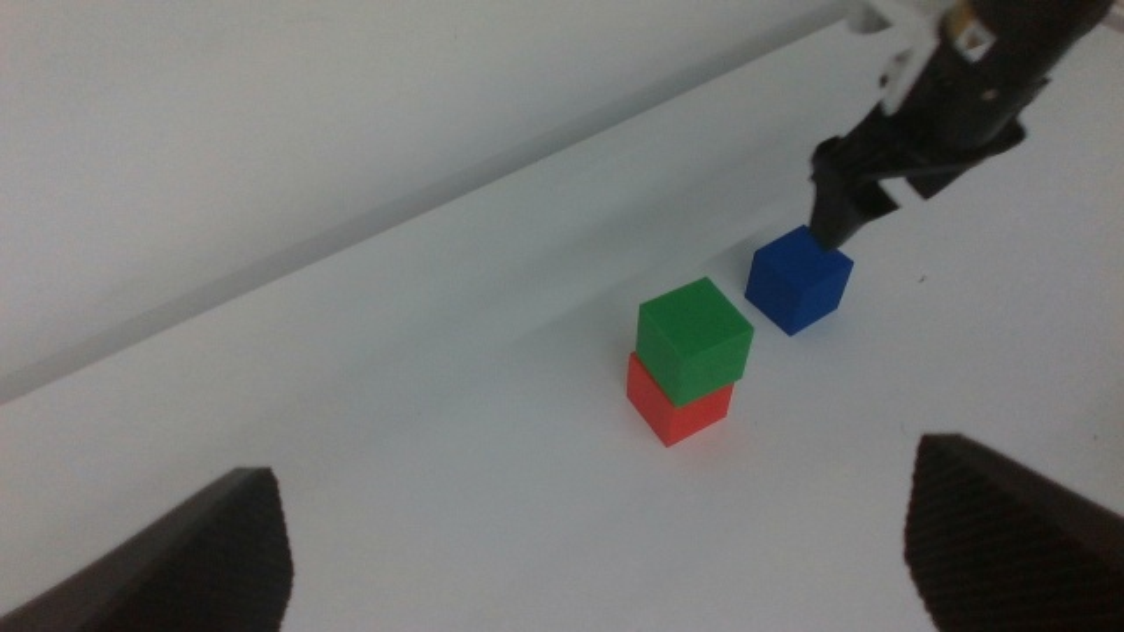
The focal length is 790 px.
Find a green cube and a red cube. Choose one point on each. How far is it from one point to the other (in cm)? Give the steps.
Green cube: pixel (692, 332), depth ≈ 45.8 cm
Red cube: pixel (677, 422), depth ≈ 50.2 cm
Offset in the image plane ≈ 5.8 cm
Depth offset = 50.2 - 45.8 = 4.4 cm
Distance = √(offset in the image plane² + depth offset²) = √(5.8² + 4.4²) = 7.3 cm
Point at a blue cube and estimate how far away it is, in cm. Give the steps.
Position in the image: (798, 272)
Edge pixels: (763, 248), (833, 309)
Span in pixels = √((833 - 763)² + (309 - 248)²) = 93 px
Actual span ≈ 6.9 cm
Depth = focal length × actual span / span in pixels = 790 × 6.9 / 93 = 58.6 cm
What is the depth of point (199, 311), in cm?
69.1
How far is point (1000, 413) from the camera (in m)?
0.530
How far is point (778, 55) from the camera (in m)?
0.796
